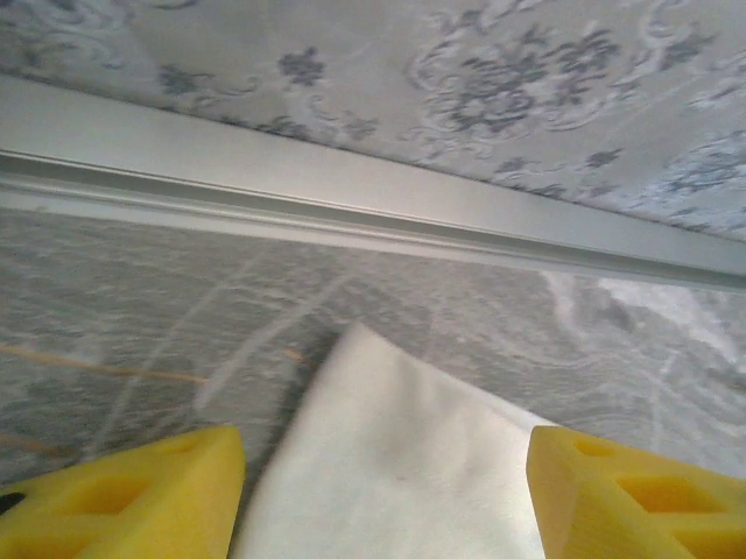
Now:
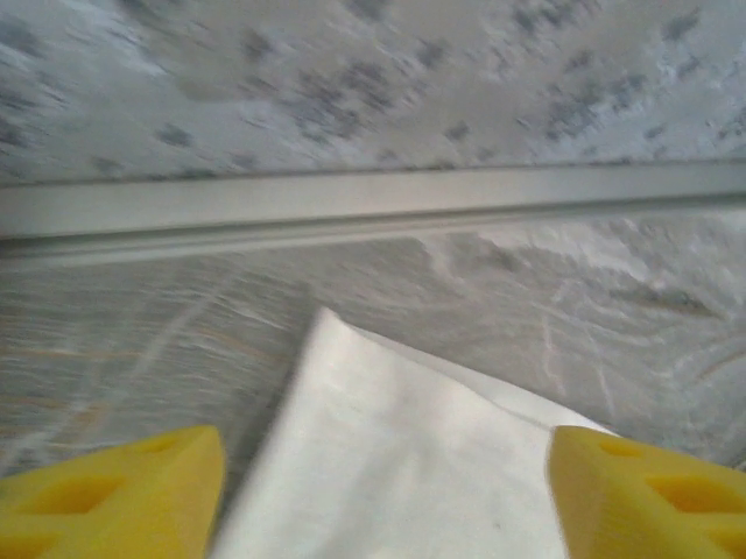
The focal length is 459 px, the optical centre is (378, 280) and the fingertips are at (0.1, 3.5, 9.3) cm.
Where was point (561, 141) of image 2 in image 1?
[675, 194]
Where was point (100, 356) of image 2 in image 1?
[136, 375]
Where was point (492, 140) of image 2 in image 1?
[621, 178]
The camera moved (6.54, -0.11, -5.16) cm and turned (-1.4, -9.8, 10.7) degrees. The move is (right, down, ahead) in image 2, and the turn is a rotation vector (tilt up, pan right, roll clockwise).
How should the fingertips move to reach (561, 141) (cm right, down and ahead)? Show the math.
Same point in image 1: (675, 194)
Lens distortion: small
With the camera's turn undone = (675, 194) rotated by (1.4, 9.8, -10.7) degrees = (777, 100)
Disparity in x = 777 − 561 = 216 px
Pixels from centre = 777 − 378 = 399 px
Depth = (focal length × move right − pixels from centre × move ahead) ÷ disparity = (459 × 6.54 − 399 × (-5.16)) ÷ 216 = (3001.86 − (-2058.84)) ÷ 216 = 5060.7 ÷ 216 = 23.4 cm
Right of the camera = (x − centre x) × depth ÷ focal length = (561 − 378) × 23.4 ÷ 459 = 9.3 cm
Down from the camera = (y − centre y) × depth ÷ focal length = (141 − 280) × 23.4 ÷ 459 = -7.1 cm
Offset = (right, down, depth) − fingertips = (9.3, -7.1, 23.4) − (0.1, 3.5, 9.3) = (9.2, -10.6, 14.1) cm
Between the fingers? no
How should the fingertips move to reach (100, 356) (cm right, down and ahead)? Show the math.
Same point in image 1: (136, 375)
Lens distortion: small
With the camera's turn undone = (136, 375) rotated by (1.4, 9.8, -10.7) degrees = (248, 391)
Disparity in x = 248 − 100 = 148 px
Pixels from centre = 248 − 378 = -130 px
Depth = (focal length × move right − pixels from centre × move ahead) ÷ disparity = (459 × 6.54 − (-130) × (-5.16)) ÷ 148 = (3001.86 − 670.8) ÷ 148 = 2331.06 ÷ 148 = 15.8 cm
Right of the camera = (x − centre x) × depth ÷ focal length = (100 − 378) × 15.8 ÷ 459 = -9.6 cm
Down from the camera = (y − centre y) × depth ÷ focal length = (356 − 280) × 15.8 ÷ 459 = 2.6 cm
Offset = (right, down, depth) − fingertips = (-9.6, 2.6, 15.8) − (0.1, 3.5, 9.3) = (-9.7, -0.9, 6.5) cm
Between the fingers? no
